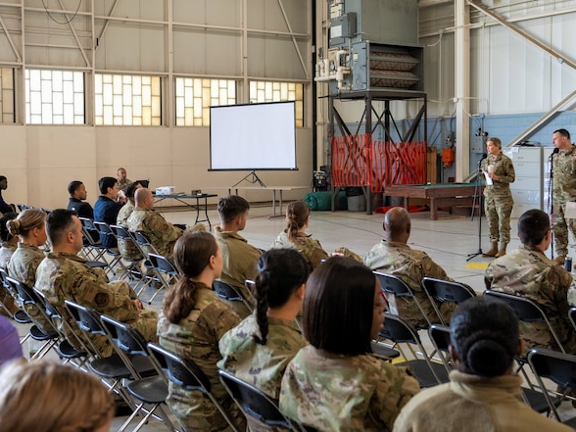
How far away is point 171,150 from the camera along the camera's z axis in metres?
18.6

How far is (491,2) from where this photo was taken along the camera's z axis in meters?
15.8

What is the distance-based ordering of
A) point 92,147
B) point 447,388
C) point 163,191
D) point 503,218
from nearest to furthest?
point 447,388 < point 503,218 < point 163,191 < point 92,147

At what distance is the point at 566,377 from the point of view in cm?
297

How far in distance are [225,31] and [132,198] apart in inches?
430

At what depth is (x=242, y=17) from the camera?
1928 centimetres

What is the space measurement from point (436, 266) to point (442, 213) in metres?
11.5

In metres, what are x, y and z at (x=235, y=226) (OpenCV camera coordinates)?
(-0.38, 0.08, 5.44)

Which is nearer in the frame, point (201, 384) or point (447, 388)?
point (447, 388)

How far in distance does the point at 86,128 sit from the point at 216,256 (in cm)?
1476

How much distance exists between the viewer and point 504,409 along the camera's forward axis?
1801 mm

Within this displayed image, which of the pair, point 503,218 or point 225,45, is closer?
point 503,218

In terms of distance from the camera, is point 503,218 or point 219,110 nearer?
point 503,218

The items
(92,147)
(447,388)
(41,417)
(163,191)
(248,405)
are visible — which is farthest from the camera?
(92,147)

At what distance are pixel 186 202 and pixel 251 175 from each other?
75.5 inches

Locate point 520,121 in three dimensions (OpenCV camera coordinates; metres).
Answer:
(4.73, -1.91, 15.27)

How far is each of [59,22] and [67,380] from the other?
669 inches

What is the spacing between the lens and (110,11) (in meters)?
17.6

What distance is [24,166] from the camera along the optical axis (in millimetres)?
16700

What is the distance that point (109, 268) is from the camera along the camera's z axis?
896cm

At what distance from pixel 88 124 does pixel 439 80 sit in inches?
321

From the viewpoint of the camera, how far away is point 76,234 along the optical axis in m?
4.41

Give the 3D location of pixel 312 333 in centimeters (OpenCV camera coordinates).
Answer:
(7, 36, 231)
